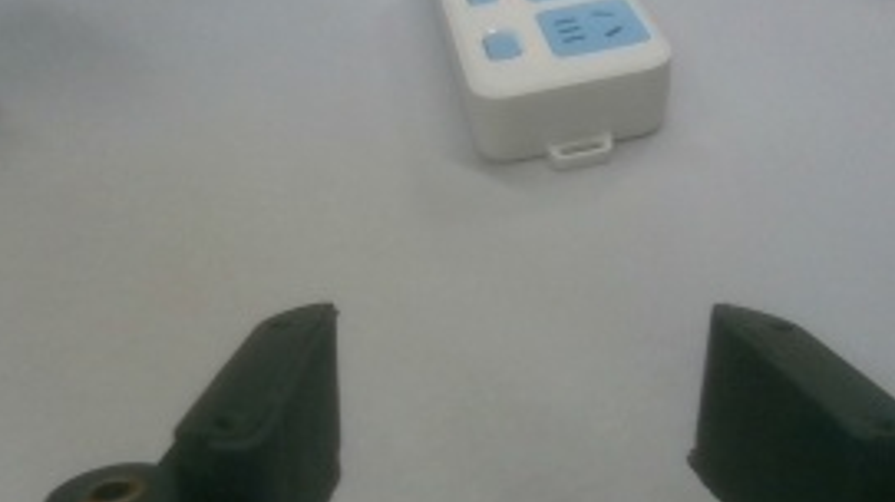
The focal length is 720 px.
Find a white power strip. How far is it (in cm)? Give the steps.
Pixel: (563, 54)
Edges: (455, 54), (640, 5)
Apparent span = sqrt((640 - 455)**2 + (54 - 5)**2) = 191 px
Actual span ~ 7.1 cm
Distance = focal length * actual span / apparent span = 720 * 7.1 / 191 = 26.8 cm
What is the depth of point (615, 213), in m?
0.237
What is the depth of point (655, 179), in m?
0.245
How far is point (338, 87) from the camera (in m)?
0.308
